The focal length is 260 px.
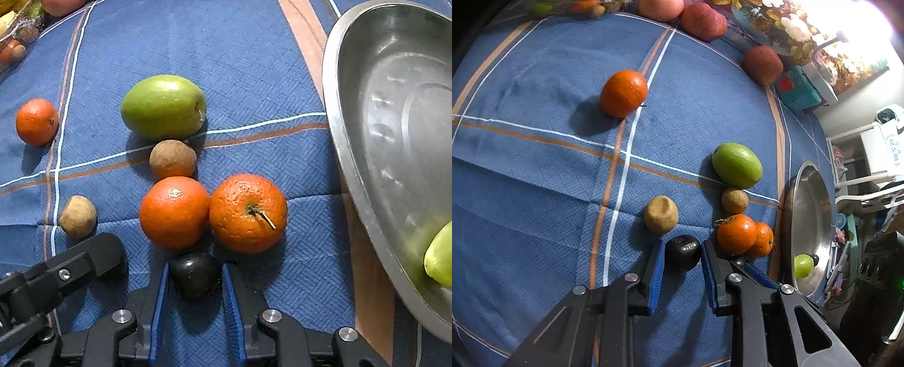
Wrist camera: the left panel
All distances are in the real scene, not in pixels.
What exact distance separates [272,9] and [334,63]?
9.2 cm

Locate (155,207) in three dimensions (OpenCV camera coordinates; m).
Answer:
(-0.032, 0.011, 0.112)

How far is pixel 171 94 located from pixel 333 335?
0.129 m

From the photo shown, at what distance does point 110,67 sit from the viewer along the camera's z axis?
0.598 ft

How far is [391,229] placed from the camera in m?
0.115

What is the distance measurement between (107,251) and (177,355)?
2.78 inches

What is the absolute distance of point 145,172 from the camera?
0.492 ft

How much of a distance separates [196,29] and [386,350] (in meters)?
0.251

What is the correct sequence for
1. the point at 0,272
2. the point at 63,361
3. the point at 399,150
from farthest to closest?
the point at 0,272
the point at 399,150
the point at 63,361

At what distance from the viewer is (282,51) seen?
155 mm

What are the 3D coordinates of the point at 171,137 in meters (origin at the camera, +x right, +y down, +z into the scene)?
(-0.029, -0.026, 0.138)

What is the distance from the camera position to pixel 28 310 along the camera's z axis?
0.188 ft

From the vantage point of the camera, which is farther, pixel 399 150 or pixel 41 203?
pixel 41 203

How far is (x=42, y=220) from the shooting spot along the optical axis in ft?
0.506

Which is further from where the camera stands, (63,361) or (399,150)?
(399,150)

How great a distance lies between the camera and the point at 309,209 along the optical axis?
12.8cm

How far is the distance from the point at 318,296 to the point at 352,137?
0.267 feet

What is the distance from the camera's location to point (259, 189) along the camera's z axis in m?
0.110

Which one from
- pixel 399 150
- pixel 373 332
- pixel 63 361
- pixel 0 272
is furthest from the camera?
pixel 0 272

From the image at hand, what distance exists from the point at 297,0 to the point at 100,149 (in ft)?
0.640

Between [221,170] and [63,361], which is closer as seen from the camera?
[63,361]

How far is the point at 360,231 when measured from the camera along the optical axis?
0.121m

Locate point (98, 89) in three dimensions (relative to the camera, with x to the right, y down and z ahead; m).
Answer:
(-0.100, -0.079, 0.178)
